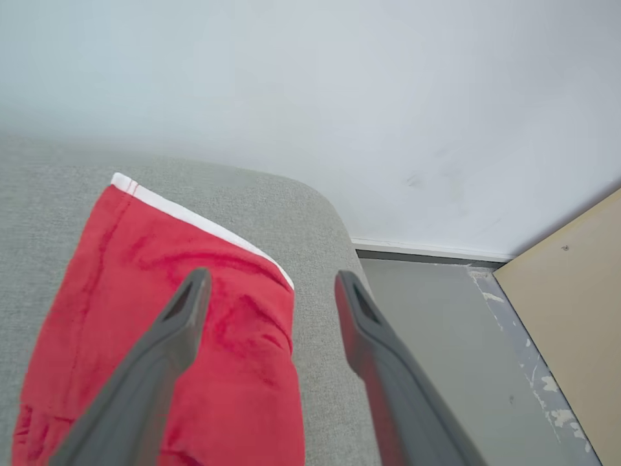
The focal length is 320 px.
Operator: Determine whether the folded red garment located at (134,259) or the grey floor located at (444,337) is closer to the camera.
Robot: The folded red garment
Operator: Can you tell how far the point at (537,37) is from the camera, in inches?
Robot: 18.5 inches
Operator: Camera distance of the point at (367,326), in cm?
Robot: 8.6 centimeters
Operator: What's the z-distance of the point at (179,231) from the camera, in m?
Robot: 0.223 meters
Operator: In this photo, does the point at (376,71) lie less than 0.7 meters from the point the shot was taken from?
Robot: Yes
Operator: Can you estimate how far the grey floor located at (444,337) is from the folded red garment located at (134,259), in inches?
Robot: 35.0 inches
